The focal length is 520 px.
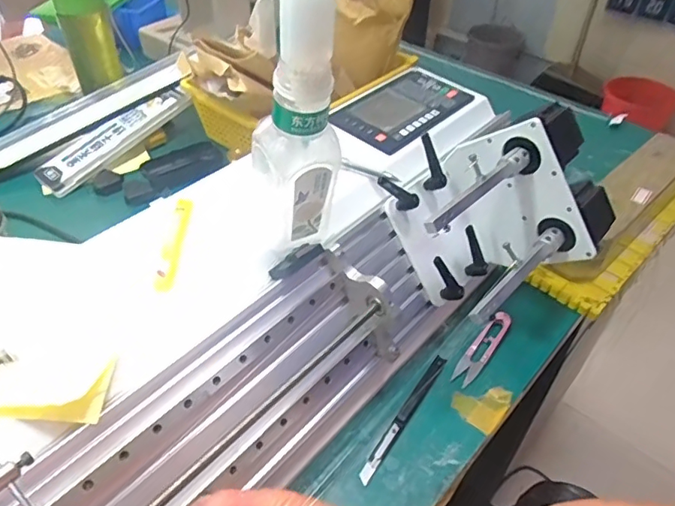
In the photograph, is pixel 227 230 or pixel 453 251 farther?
pixel 453 251

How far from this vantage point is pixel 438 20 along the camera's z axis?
2.447 m

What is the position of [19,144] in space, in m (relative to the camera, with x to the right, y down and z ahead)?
(-0.453, -0.155, 0.743)

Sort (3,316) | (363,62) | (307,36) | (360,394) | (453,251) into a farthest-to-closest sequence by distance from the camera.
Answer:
(363,62)
(453,251)
(360,394)
(3,316)
(307,36)

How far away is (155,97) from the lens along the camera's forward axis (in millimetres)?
768

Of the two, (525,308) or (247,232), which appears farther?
(525,308)

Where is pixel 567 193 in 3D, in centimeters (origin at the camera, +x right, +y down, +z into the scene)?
(20.0, -5.2, 45.8)

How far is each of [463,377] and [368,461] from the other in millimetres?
128

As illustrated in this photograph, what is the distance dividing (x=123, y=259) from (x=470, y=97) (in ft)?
1.397

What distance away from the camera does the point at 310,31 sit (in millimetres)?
317

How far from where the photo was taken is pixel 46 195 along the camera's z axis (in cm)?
69.7

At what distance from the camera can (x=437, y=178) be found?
499mm

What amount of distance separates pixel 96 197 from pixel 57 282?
32.3cm

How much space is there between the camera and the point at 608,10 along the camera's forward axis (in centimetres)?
173.1

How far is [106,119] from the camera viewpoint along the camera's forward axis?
2.564 ft

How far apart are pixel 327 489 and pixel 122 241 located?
0.263 meters

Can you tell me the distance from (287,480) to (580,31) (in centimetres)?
186.6

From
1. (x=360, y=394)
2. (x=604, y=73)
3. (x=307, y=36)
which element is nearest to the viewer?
(x=307, y=36)

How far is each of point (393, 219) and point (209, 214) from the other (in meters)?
0.168

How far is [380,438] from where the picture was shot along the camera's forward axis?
0.460m

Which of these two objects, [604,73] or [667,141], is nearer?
[667,141]

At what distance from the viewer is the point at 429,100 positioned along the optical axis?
60.6cm

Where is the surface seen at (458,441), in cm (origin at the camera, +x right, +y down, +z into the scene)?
(10.7, 16.7, 46.5)
